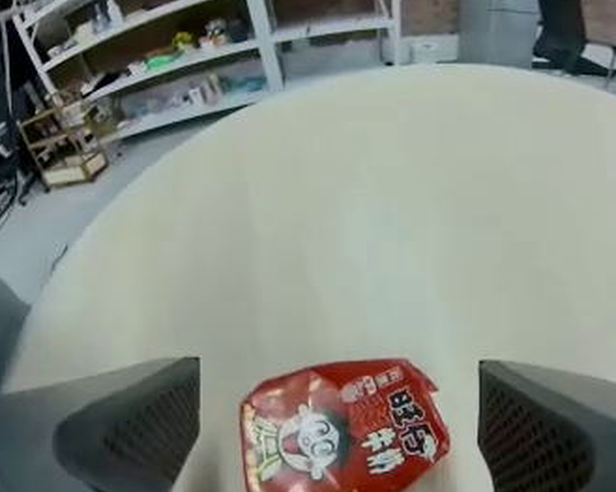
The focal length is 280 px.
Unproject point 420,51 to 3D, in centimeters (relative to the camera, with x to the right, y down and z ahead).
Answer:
(89.1, -155.8, 186.8)

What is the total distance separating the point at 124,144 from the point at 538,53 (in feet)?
12.30

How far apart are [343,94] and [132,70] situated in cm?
251.8

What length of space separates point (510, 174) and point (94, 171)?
9.280 ft

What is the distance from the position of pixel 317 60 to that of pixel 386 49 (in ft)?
2.24

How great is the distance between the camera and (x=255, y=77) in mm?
2315

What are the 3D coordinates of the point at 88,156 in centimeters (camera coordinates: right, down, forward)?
(-187.5, -72.9, 202.4)

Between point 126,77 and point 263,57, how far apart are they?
122.5cm

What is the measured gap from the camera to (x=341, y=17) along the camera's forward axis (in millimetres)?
1983

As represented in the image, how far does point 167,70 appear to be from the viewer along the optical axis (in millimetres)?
1896

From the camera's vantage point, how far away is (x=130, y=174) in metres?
2.04

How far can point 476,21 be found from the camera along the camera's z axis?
5.963 feet

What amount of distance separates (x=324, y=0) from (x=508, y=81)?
2.52 meters

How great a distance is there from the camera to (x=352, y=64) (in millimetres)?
2309

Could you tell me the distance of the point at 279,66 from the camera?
205.5 cm

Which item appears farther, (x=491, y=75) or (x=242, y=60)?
(x=242, y=60)

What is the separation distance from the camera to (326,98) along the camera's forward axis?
39.1 cm

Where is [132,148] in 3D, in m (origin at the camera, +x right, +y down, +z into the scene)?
(-1.656, -0.883, 2.342)

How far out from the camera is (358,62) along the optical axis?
233.0cm
